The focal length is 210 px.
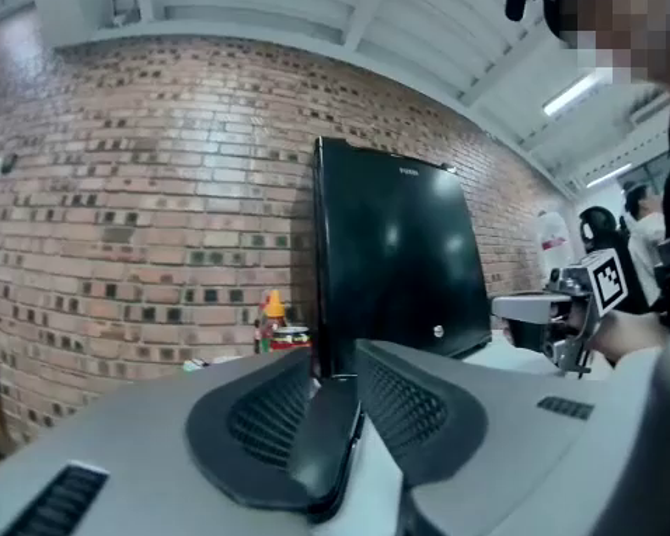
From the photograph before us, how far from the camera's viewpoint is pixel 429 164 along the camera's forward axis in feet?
1.542

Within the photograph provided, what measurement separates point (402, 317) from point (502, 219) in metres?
1.607

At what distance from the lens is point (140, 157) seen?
0.540 metres

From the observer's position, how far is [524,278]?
136.4 centimetres

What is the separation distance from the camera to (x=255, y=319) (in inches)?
24.90

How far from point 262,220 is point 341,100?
864 millimetres

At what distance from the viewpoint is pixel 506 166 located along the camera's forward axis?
167.7 cm

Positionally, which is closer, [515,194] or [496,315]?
[496,315]

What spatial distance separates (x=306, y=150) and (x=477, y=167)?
139.9 cm

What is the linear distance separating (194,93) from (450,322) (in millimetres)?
1264

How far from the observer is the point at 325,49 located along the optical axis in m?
1.033

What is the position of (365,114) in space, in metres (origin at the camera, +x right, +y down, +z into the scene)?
(0.176, -0.866, 1.008)

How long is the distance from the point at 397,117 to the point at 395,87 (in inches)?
15.57

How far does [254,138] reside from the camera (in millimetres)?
729

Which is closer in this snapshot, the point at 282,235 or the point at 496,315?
the point at 496,315

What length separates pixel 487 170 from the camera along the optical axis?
1.434 m

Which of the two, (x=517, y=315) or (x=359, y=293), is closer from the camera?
(x=517, y=315)

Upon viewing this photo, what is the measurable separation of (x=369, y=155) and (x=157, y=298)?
703 millimetres

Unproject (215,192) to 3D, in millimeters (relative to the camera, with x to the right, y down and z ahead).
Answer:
(-416, -252, 641)

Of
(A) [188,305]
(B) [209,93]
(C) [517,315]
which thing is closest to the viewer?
(C) [517,315]

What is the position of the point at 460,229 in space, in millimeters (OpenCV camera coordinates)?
(303, -88, 462)

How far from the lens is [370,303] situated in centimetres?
34.3

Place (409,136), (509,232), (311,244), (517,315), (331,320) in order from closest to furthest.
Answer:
(517,315), (331,320), (311,244), (409,136), (509,232)
